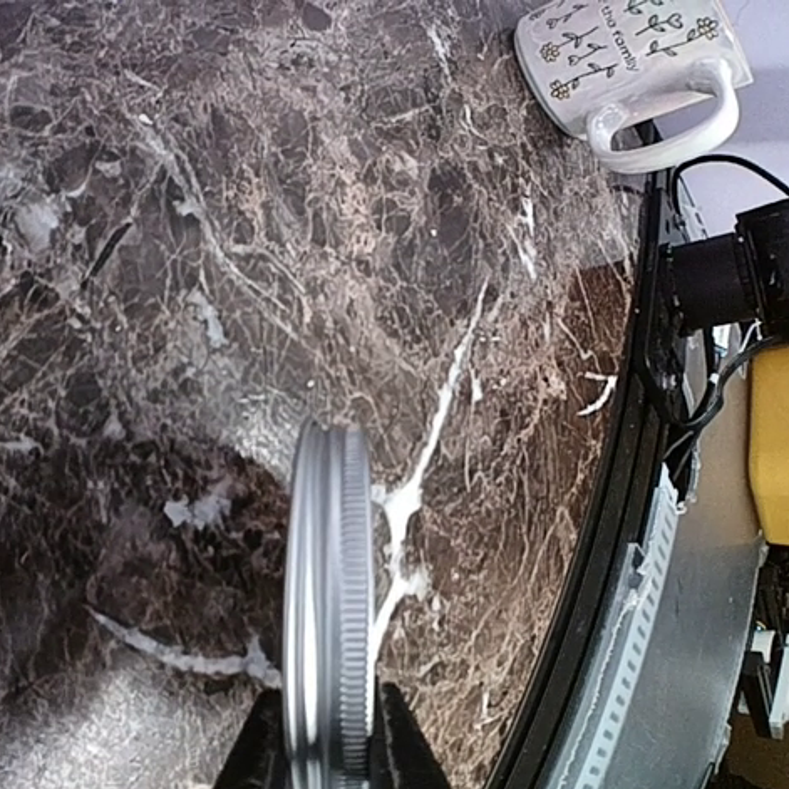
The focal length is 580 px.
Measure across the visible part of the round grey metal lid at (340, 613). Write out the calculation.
Actual span ~ 1.2 cm
Edge pixels: (285, 613), (372, 613)
Span in pixels = 372 - 285 = 87 px
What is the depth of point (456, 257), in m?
0.210
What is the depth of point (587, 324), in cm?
27.6
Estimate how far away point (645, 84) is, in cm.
23.2
